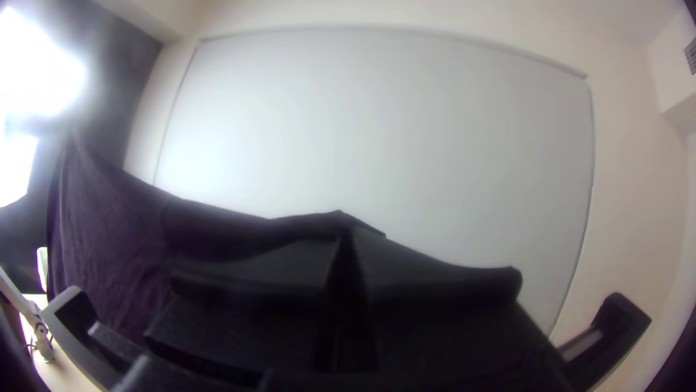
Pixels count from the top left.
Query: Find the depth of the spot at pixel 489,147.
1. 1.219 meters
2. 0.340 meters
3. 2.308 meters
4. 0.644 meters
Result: 4
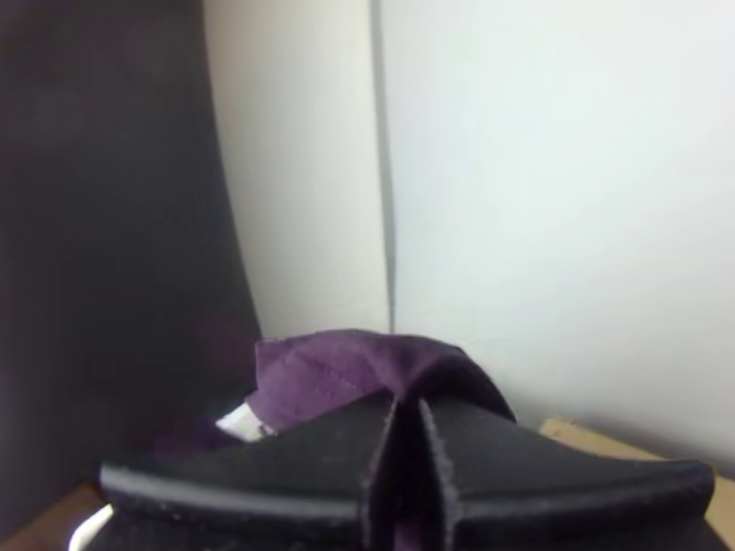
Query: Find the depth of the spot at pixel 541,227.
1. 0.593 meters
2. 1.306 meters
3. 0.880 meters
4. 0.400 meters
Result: 1
